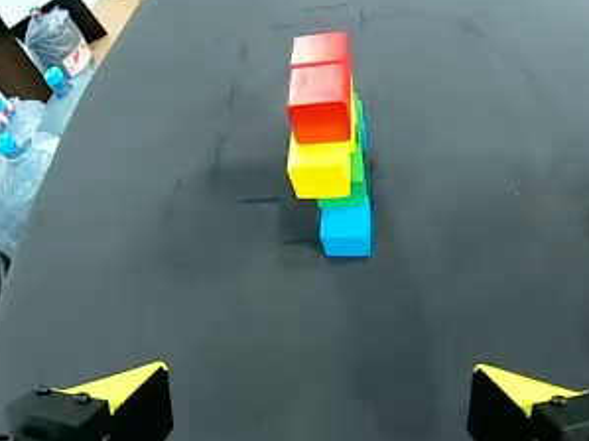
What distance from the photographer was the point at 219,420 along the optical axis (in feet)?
0.800

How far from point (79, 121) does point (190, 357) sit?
325mm

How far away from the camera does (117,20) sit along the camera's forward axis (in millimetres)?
2120

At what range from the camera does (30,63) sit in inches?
60.58

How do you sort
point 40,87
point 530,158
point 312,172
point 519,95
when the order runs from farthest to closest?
point 40,87 > point 519,95 > point 530,158 > point 312,172

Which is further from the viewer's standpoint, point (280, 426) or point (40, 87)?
point (40, 87)

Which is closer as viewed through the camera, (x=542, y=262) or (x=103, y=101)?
(x=542, y=262)

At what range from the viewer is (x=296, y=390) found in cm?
24.5

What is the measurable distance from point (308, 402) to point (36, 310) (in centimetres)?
25.5

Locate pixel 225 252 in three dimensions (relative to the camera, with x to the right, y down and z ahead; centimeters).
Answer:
(-5.1, 2.4, 30.5)

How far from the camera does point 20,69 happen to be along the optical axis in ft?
4.857

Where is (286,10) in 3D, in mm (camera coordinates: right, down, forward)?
(-12, -252, 455)

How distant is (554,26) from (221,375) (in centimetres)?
47.8

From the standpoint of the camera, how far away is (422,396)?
0.225 m

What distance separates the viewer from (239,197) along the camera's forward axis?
32.8cm

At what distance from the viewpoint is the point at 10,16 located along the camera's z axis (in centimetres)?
172.8

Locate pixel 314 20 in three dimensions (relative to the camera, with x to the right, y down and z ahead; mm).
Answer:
(20, -227, 432)

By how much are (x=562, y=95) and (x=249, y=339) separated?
1.121 feet

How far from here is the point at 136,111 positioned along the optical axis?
41.7 centimetres

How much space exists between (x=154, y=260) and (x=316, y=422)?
0.573 ft

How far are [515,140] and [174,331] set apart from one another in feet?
0.995

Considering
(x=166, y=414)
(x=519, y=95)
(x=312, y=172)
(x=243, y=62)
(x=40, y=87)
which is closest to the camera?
(x=166, y=414)

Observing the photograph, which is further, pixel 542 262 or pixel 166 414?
pixel 542 262
